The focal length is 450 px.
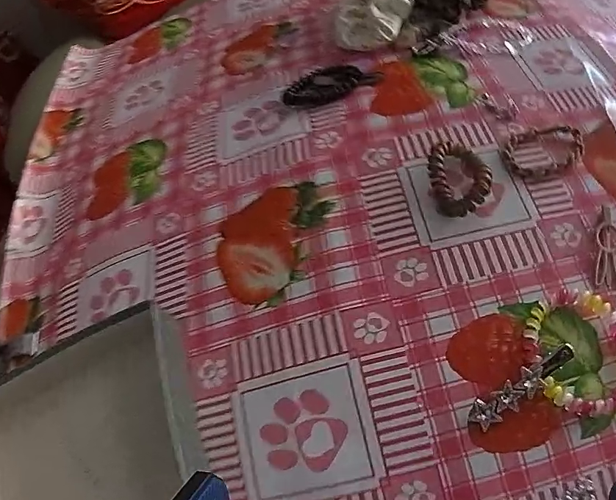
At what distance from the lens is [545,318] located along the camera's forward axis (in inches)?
8.67

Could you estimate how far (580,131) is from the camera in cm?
28.2

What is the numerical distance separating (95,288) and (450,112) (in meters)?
0.294

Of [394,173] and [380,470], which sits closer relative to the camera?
[380,470]

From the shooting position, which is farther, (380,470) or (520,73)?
(520,73)

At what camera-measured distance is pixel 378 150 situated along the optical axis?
0.312m

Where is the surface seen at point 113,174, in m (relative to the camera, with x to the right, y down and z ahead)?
(-0.179, -0.075, 0.387)

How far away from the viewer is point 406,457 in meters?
0.204

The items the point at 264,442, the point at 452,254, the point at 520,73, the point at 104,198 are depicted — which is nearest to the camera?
the point at 264,442

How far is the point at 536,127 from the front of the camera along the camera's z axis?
0.292 metres

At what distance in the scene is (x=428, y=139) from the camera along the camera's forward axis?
30.6 centimetres

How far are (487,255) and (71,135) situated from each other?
1.477ft

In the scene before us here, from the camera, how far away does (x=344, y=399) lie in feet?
0.749

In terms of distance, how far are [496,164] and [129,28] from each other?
836mm

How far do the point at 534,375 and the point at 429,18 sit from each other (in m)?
0.336

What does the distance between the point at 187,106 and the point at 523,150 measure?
0.968 ft

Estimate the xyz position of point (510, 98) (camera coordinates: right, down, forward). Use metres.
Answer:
(0.147, -0.124, 0.313)

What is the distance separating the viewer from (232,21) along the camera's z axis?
1.585ft

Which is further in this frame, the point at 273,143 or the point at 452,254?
the point at 273,143

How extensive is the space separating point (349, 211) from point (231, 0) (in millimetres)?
400

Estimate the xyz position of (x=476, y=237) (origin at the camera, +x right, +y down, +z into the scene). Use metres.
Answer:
(0.099, -0.009, 0.257)

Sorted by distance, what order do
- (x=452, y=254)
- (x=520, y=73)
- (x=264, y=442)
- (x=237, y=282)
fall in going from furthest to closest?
(x=520, y=73) > (x=237, y=282) > (x=452, y=254) > (x=264, y=442)

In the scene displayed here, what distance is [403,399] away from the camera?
22.0cm
